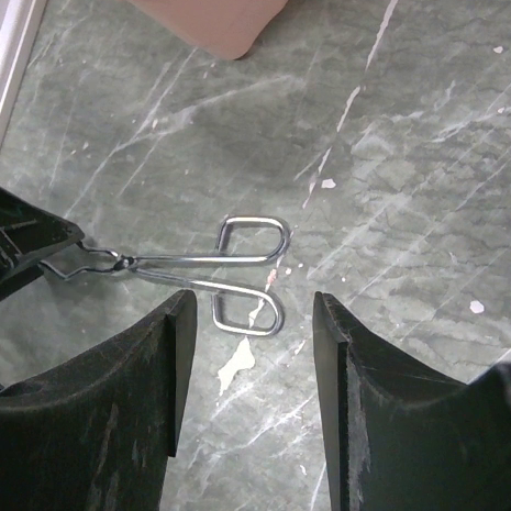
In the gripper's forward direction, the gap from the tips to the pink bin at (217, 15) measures 19.3 centimeters.
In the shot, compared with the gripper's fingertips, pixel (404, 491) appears lower.
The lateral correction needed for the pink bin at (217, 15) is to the left.
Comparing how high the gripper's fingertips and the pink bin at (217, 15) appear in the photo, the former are lower.
